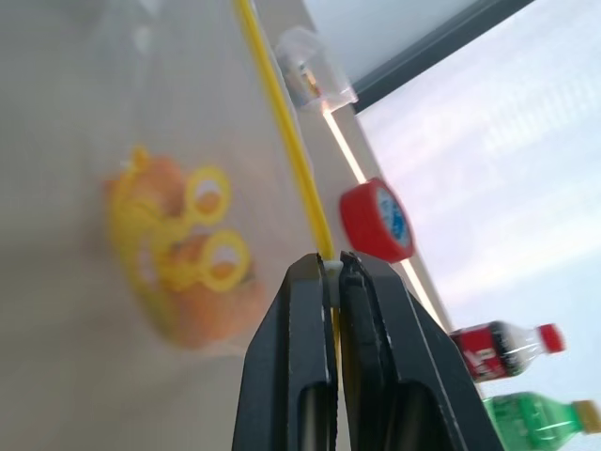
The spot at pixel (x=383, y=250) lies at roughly 44.2 cm from the camera.
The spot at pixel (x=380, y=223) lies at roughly 43.2 cm from the camera.
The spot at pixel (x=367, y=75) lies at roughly 89.3 cm from the camera.
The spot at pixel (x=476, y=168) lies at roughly 75.2 cm from the camera.
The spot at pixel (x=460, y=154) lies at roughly 76.6 cm from the camera.
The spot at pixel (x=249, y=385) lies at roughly 6.0 cm from the camera.
